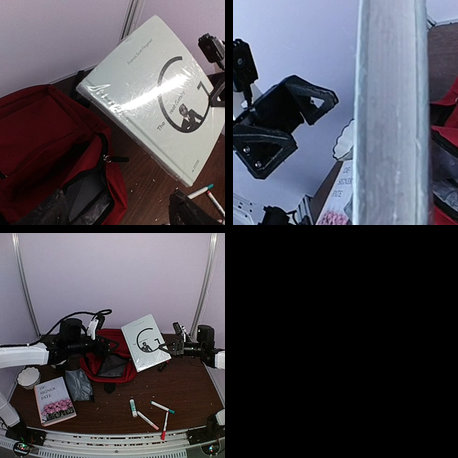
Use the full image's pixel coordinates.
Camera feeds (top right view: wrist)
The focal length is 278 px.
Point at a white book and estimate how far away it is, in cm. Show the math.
Position in the image: (391, 153)
Edge pixels: (354, 143), (428, 144)
Size in pixels = √((428 - 354)² + (144 - 143)²) = 74 px
Physical size ≈ 1.7 cm
Depth = focal length × physical size / size in pixels = 278 × 1.7 / 74 = 6.4 cm
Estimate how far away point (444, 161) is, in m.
0.374
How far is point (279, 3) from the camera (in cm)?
70.6
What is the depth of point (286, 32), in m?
0.741
